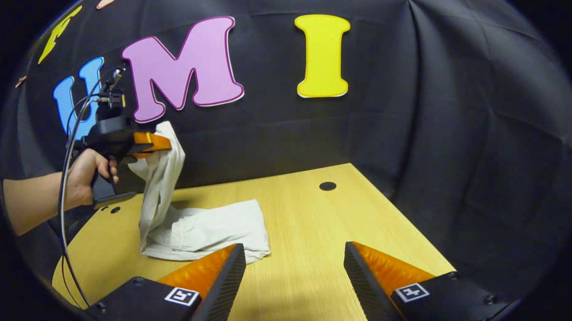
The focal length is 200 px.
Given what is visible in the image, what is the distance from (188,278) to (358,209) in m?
0.47

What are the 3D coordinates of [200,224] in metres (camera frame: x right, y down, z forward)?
(-0.224, 0.189, 0.461)

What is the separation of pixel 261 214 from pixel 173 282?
0.43 meters

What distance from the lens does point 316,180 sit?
668 mm

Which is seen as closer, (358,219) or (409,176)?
(358,219)

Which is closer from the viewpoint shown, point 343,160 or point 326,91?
point 326,91

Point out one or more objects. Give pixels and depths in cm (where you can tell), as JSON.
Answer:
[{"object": "black booth wall", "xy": [420, 88], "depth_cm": 56.6}, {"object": "cable", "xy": [63, 190]}, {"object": "wooden table", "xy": [315, 280], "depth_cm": 29.5}, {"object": "cream trousers", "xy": [203, 227], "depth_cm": 44.8}]

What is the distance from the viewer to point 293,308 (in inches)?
9.46

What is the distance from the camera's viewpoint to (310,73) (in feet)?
1.76

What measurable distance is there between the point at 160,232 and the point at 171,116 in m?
0.38

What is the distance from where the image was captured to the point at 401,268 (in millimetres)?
91

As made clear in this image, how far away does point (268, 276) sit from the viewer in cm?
31.7

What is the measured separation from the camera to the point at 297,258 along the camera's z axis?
0.36 m

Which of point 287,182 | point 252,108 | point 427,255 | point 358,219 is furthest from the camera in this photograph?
point 287,182

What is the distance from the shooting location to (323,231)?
1.399 ft

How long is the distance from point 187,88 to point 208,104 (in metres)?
0.08

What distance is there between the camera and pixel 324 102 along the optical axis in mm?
598

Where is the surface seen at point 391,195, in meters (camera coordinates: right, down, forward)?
(0.457, 0.171, 0.761)
